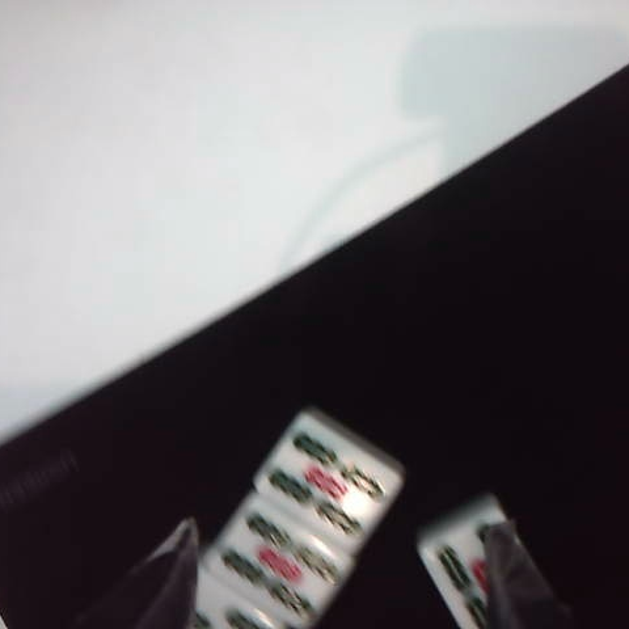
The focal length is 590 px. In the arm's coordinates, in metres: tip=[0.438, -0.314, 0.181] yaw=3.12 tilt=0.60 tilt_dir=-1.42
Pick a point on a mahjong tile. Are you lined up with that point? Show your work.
Mahjong tile: pixel (328, 477)
Where the gripper would land if lowered straight down: (410, 446)
Gap right in the picture ≈ -0.028 m
Gap up in the picture ≈ -0.010 m
Picture right, in the arm's axes = (cos(yaw), sin(yaw)) = (cos(3.12), sin(3.12)) = (-1.000, 0.022)
Picture up, in the arm's axes = (-sin(yaw), cos(yaw)) = (-0.022, -1.000)
Move = gap right × picture right + gap up × picture up = -0.028 × (-1.000, 0.022) + (-0.010) × (-0.022, -1.000) = (0.028, 0.009) m
New position = tip + move = (0.438, -0.314) + (0.028, 0.009) = (0.466, -0.305) m
Length of the move = √(0.028² + 0.009²) = 0.029 m
Lined up (within 0.02 m)? 0.029 ≥ 0.02, so no
